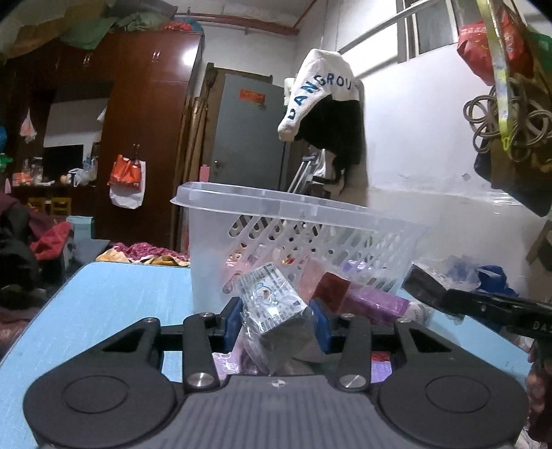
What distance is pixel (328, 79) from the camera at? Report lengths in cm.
~117.5 cm.
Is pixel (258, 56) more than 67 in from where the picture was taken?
Yes.
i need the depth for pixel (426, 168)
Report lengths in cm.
~87.9 cm.
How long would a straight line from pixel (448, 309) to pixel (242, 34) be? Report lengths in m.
~3.418 m.
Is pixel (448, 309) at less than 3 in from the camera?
No.
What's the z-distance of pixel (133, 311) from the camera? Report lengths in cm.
~23.1 cm.
